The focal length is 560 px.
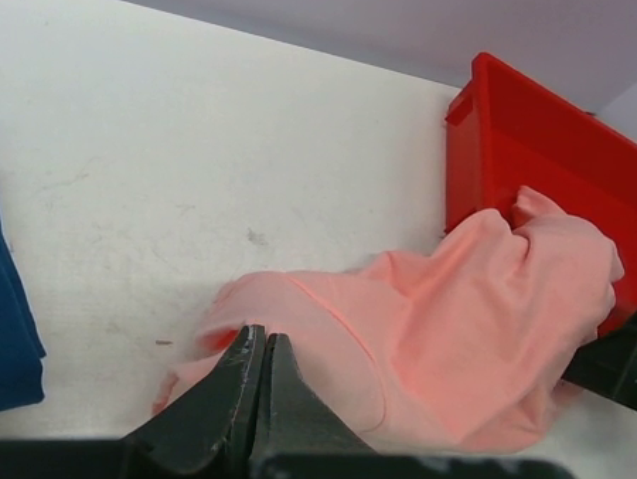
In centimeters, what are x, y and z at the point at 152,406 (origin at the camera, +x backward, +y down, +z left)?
(-36.7, 11.4, 11.4)

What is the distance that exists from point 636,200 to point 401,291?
1.713 ft

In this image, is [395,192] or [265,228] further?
[395,192]

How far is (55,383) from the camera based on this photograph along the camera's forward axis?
345 mm

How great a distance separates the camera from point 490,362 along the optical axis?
0.457 m

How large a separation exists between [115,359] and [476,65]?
51.9cm

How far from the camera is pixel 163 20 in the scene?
22.08 inches

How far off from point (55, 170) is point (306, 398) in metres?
0.393

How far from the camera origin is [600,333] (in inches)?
22.96

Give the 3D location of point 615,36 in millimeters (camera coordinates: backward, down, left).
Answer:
(-810, -279, -408)

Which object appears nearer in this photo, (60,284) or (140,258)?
(60,284)

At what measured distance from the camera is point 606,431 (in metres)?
0.578

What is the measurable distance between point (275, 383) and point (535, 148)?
0.747 meters

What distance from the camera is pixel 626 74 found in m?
0.896

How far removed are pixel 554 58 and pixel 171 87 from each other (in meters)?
0.567

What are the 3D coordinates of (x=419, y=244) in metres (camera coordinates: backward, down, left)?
(-0.581, 0.006, -0.103)

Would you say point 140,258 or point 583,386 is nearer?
point 140,258

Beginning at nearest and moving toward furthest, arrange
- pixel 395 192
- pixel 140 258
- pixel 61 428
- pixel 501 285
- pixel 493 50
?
pixel 61 428 < pixel 140 258 < pixel 501 285 < pixel 395 192 < pixel 493 50

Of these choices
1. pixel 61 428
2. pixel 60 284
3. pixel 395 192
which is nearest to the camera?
pixel 61 428

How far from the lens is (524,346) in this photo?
46.4 centimetres

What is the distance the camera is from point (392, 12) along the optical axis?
2.212 feet

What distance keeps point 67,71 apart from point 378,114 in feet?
1.111

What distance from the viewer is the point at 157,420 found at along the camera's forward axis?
8.4 centimetres
